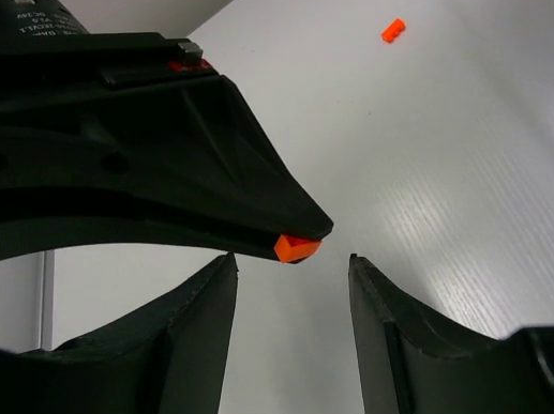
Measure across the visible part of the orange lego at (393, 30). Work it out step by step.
Physical size ~ 2.6 cm
Endpoints: (384, 40), (403, 21)
Size in pixels = sqrt((403 - 384)**2 + (40 - 21)**2) = 27 px
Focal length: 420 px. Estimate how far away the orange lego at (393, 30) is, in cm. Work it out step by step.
Distance = focal length * physical size / size in pixels = 420 * 2.6 / 27 = 40.4 cm
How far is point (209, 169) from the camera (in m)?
0.16
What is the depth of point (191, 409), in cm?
9.5
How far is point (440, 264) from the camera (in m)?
0.32
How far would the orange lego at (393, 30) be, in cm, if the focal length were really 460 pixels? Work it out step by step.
Distance = focal length * physical size / size in pixels = 460 * 2.6 / 27 = 44.3 cm
